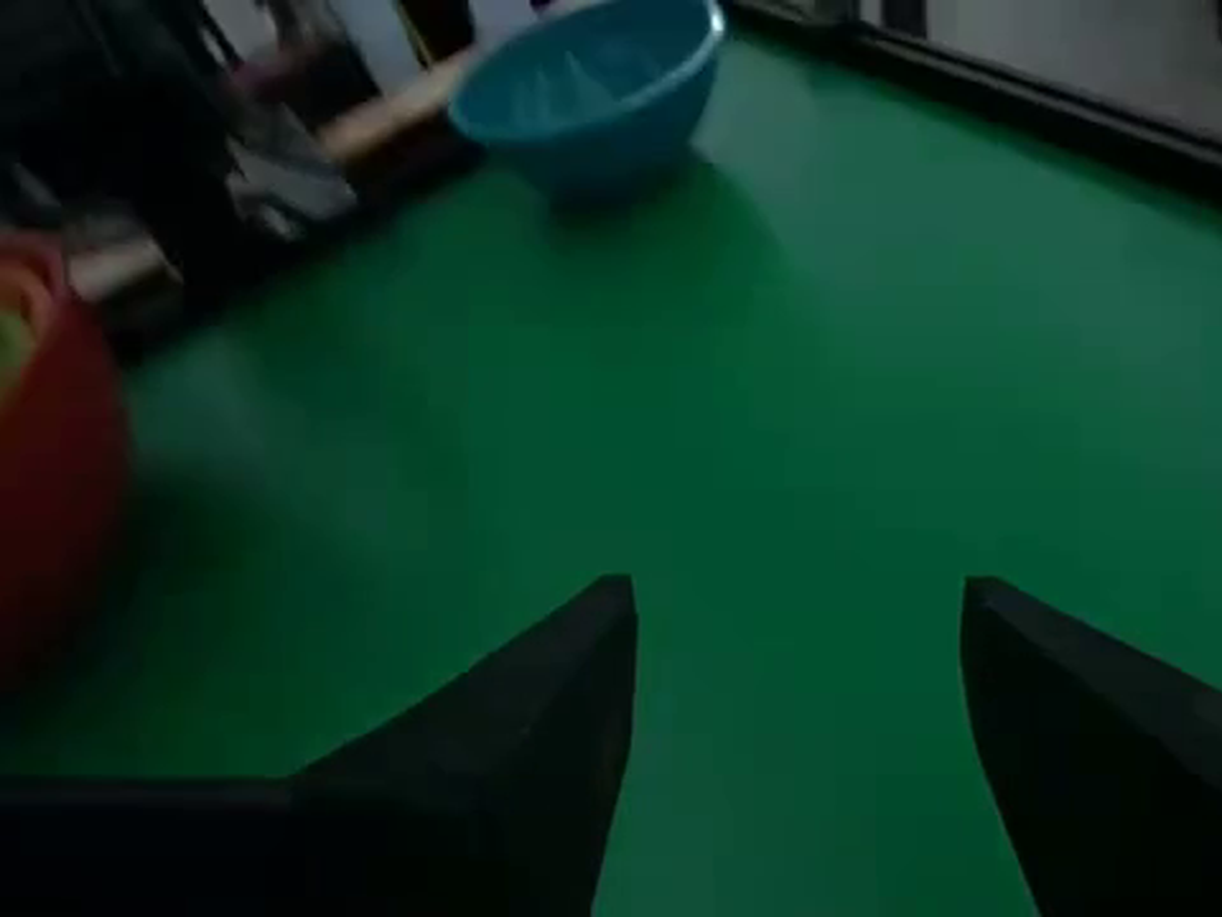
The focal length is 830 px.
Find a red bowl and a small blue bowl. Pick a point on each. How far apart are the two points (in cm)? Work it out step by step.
Red bowl: pixel (8, 510), depth ≈ 27.7 cm
Small blue bowl: pixel (614, 59), depth ≈ 48.2 cm
Offset in the image plane ≈ 30.9 cm
Depth offset = 48.2 − 27.7 = 20.5 cm
Distance = √(offset in the image plane² + depth offset²) = √(30.9² + 20.5²) = 37.1 cm
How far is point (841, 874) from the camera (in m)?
0.220
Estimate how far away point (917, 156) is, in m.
0.426
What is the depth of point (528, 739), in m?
0.063
